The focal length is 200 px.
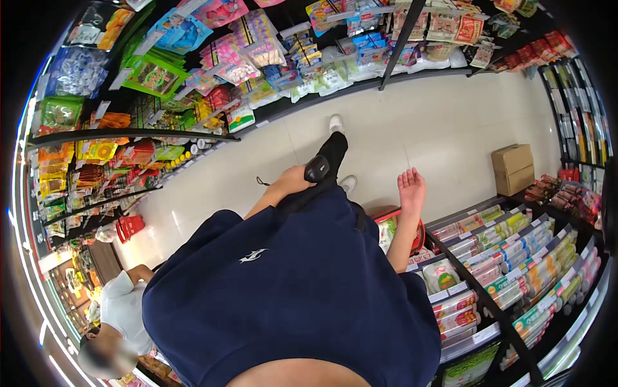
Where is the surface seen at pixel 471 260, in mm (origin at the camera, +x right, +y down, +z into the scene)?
(808, 277, 758)

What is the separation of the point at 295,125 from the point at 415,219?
1.199 metres

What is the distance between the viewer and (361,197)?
147.9cm

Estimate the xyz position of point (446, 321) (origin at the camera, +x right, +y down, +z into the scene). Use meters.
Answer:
(0.576, 0.505, 0.622)

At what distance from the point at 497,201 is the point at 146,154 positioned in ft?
9.067

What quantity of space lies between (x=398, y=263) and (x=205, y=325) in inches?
18.28

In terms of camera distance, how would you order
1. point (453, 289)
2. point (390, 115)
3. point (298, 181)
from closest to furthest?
1. point (298, 181)
2. point (453, 289)
3. point (390, 115)

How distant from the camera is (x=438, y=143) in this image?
1213 millimetres

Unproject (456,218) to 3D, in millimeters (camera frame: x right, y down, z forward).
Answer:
(1086, 89, 1238)

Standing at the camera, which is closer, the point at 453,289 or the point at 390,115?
the point at 453,289

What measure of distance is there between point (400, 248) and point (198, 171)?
5.844 feet

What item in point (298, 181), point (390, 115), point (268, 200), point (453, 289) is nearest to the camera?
point (268, 200)

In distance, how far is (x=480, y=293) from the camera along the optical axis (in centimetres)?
57.5

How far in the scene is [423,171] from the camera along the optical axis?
51.21 inches

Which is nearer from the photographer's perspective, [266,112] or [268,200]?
[268,200]

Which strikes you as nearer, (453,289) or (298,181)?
(298,181)

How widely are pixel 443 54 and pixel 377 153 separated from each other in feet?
2.958

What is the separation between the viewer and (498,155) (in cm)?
101.0

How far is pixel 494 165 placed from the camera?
1111mm

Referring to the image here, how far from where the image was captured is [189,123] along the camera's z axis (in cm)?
102.4

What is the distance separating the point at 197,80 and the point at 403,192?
97.0 centimetres

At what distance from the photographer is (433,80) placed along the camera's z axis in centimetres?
105.1

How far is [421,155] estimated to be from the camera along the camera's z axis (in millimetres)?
1275
